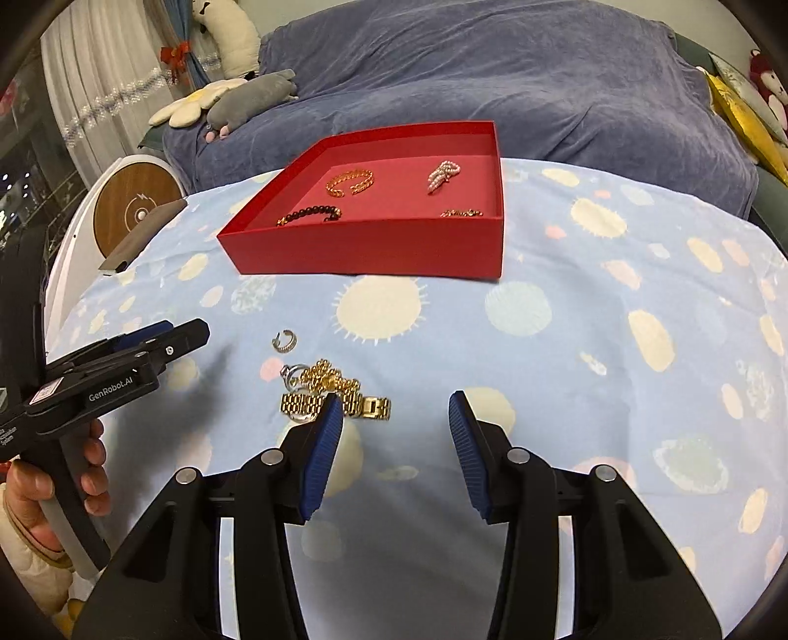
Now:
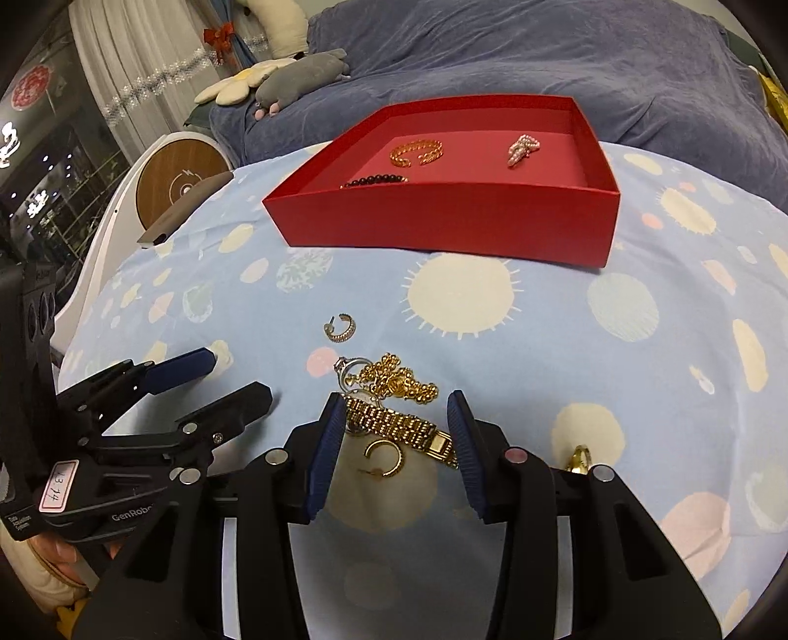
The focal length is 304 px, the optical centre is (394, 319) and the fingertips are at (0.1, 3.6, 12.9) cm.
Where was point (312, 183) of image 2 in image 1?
[259, 217]
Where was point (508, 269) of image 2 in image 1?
[417, 285]
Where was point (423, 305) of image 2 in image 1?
[348, 319]
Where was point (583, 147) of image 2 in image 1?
[494, 171]
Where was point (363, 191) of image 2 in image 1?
[300, 228]
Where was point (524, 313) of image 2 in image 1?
[428, 320]
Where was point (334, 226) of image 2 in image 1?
[277, 256]
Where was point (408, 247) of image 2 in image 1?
[338, 272]
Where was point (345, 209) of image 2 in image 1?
[286, 243]
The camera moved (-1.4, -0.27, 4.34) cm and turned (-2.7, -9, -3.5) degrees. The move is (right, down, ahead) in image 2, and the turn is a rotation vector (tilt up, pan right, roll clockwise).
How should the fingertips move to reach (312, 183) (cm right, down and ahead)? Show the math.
In image 1: (259, 217)
Lens distortion: large, but it mostly cancels out here
Corrected for the turn = (259, 217) rotated by (2.7, 9, 3.5) degrees = (318, 200)
Parallax in y = 200 - 183 = 17 px
Pixels from centre = 200 - 319 = -119 px
Depth = (focal length · move down - pixels from centre · move ahead) / parallax = (304 · (-0.27) - (-119) · 4.34) / 17 = (-82.08 - (-516.46)) / 17 = 434.38 / 17 = 25.6 cm
Right of the camera ≈ -7.5 cm
Down from the camera ≈ -12.6 cm
From the fingertips = (right, down, depth) - fingertips = (-7.5, -12.6, 25.6) - (0.1, 3.6, 12.9) = (-7.6, -16.2, 12.7) cm
Between the fingers? no
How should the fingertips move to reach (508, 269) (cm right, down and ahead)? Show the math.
In image 1: (417, 285)
Lens distortion: too large to triangulate
Estimated depth ≈ 16.8 cm
Right of the camera ≈ 6.7 cm
Down from the camera ≈ -3.0 cm
From the fingertips = (right, down, depth) - fingertips = (6.7, -3.0, 16.8) - (0.1, 3.6, 12.9) = (6.6, -6.6, 3.9) cm
Between the fingers? no
